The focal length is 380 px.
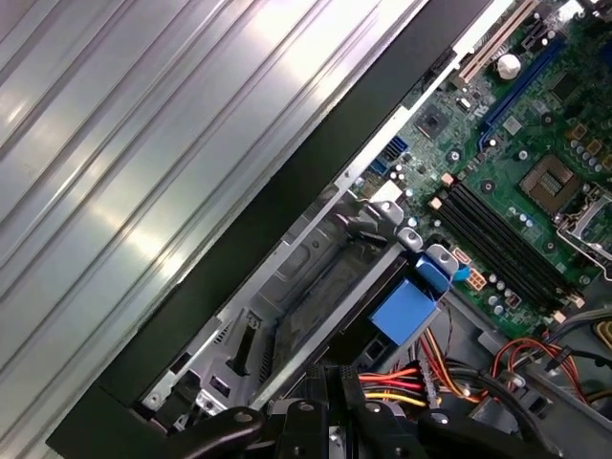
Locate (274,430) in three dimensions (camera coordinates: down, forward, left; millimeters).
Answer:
(54, 104, 9)

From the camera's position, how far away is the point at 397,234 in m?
0.176

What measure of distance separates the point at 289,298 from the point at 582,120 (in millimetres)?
299

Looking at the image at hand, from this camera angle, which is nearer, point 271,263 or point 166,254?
point 271,263

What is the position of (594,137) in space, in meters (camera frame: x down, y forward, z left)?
(-0.085, 0.324, -0.250)

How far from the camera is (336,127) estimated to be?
6.24 inches

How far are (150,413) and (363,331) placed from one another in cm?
10.4

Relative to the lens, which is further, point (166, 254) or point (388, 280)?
point (166, 254)

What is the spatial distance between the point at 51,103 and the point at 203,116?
0.129 meters

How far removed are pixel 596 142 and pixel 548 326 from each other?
16.4 cm

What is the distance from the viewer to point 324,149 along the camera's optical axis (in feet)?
0.520

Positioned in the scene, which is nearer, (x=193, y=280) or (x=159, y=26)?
(x=193, y=280)

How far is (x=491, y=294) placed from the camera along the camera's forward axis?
1.078ft

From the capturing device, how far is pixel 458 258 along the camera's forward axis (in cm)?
31.7

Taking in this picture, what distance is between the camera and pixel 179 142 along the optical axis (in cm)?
33.0

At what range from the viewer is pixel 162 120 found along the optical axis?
32.8 centimetres

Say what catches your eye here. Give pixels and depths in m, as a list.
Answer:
- disk (406, 308): 0.180 m

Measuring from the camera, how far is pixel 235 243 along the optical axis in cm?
15.9
